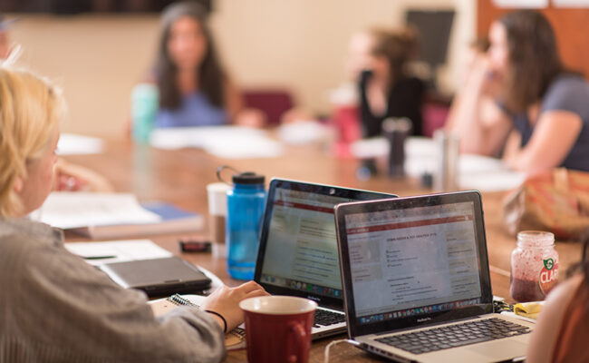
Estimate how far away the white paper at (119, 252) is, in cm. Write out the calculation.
Endpoints: (76, 254), (168, 251)
True size ≈ 18.5 cm
Size in the image = √((168 - 76)² + (254 - 251)²) = 92 px
Focal length ≈ 1440 px
Depth = focal length × true size / size in the image = 1440 × 18.5 / 92 = 289.6 cm
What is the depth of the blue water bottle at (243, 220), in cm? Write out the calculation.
Endpoints: (247, 172), (244, 280)
True size ≈ 20.6 cm
Size in the image = √((247 - 244)² + (280 - 172)²) = 108 px
Depth = focal length × true size / size in the image = 1440 × 20.6 / 108 = 274.7 cm
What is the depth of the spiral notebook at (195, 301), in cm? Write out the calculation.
Endpoints: (150, 301), (245, 347)
True size ≈ 18.0 cm
Size in the image = √((245 - 150)² + (347 - 301)²) = 106 px
Depth = focal length × true size / size in the image = 1440 × 18.0 / 106 = 244.5 cm
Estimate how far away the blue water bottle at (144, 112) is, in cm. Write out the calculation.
Endpoints: (144, 82), (144, 143)
True size ≈ 21.4 cm
Size in the image = 143 - 82 = 61 px
Depth = focal length × true size / size in the image = 1440 × 21.4 / 61 = 505.2 cm
